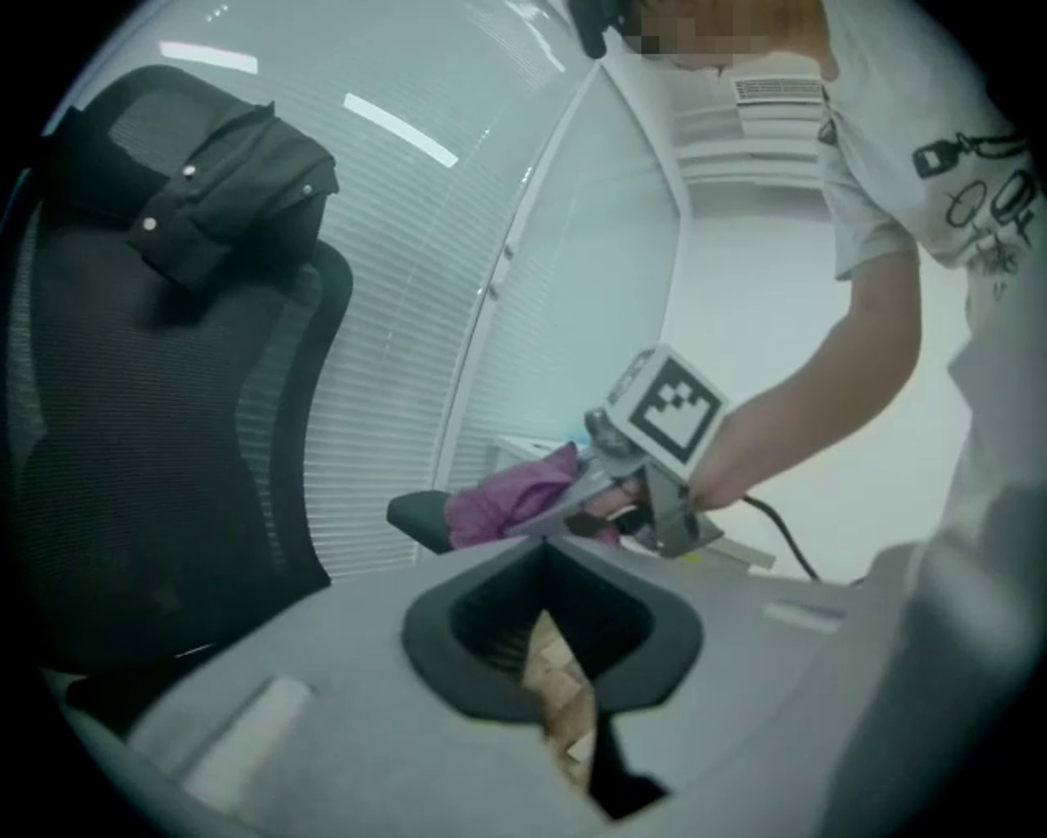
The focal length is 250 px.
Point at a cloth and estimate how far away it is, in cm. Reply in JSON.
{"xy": [516, 500], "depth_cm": 17.6}
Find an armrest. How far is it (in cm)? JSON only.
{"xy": [424, 516], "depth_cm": 20.8}
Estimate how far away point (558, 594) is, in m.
0.092
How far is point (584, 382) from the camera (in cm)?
89.5
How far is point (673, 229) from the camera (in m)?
1.224
